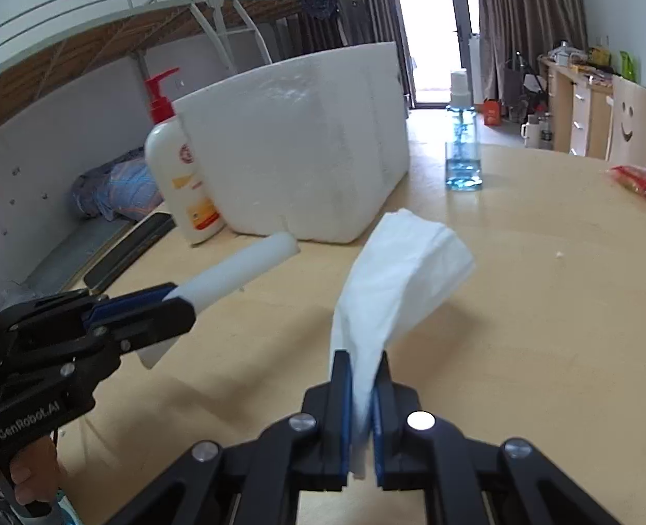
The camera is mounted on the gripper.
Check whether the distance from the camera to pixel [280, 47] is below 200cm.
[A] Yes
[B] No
B
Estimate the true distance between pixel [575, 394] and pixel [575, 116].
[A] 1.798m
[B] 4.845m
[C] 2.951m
A
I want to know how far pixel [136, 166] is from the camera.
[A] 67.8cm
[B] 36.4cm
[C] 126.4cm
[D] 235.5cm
C
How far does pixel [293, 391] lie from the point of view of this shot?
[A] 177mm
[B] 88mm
A
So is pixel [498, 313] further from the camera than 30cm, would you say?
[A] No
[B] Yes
A
